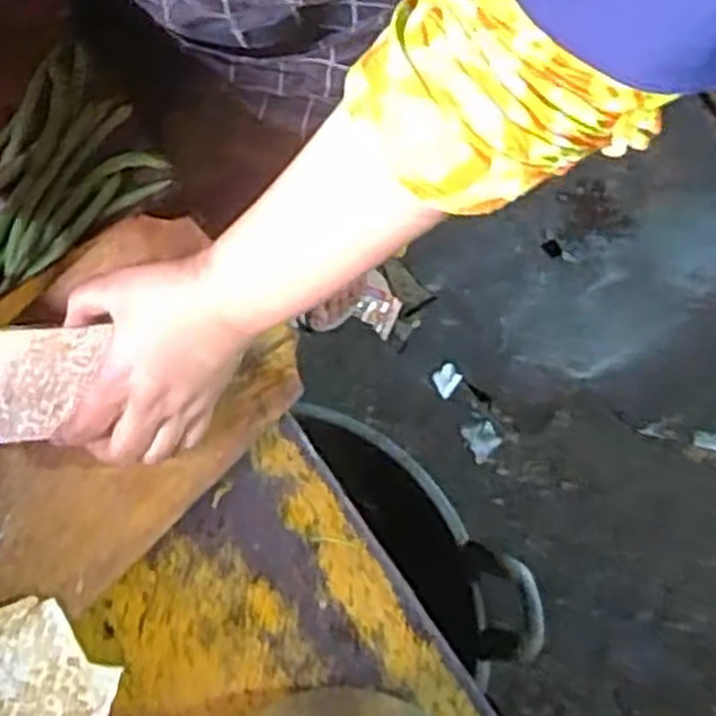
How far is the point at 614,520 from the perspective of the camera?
1.295m

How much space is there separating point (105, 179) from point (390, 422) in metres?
0.717

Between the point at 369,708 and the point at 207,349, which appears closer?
the point at 207,349

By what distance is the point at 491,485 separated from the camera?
125.0cm

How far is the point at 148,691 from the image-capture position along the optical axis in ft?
1.806

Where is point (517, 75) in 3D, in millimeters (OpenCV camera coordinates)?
(61, -110, 342)

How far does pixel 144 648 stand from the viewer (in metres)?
0.549

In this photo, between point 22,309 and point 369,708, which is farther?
point 369,708

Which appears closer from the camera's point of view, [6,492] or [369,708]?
[6,492]

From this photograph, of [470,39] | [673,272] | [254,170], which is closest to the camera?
[470,39]

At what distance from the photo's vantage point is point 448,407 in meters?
1.259

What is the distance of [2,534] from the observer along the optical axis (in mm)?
512

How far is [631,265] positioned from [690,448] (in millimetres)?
261

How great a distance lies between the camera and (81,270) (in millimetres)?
519

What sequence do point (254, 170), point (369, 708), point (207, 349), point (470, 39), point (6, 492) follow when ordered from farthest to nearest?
point (254, 170) → point (369, 708) → point (6, 492) → point (207, 349) → point (470, 39)

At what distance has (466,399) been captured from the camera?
4.169 feet

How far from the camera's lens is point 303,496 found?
56.8 cm

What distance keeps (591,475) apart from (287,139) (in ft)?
2.455

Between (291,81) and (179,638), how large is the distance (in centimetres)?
35.8

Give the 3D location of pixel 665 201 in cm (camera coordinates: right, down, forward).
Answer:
(41.6, -22.8, 129.7)

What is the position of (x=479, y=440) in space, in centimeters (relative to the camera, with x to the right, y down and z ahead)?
(15.1, 9.9, 126.4)

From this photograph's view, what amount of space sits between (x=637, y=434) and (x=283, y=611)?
2.827ft

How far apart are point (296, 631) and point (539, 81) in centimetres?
36.8
